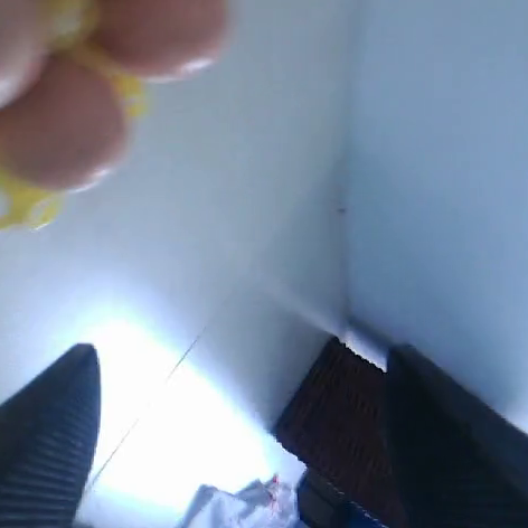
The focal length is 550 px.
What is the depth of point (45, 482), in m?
0.074
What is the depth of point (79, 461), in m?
0.090
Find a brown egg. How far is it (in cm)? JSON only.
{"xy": [59, 137], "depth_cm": 17.0}
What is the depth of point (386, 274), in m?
0.708
